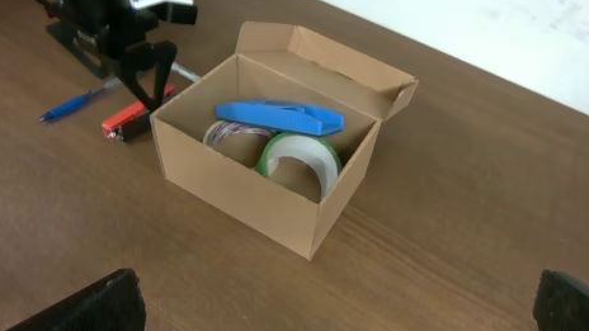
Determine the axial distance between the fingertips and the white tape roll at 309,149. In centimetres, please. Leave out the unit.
34.2
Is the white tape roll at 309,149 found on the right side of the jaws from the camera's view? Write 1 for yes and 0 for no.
0
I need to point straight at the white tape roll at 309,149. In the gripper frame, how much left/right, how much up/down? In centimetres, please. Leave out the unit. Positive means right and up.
-4.0, -12.9
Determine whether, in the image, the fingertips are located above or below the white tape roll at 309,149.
below
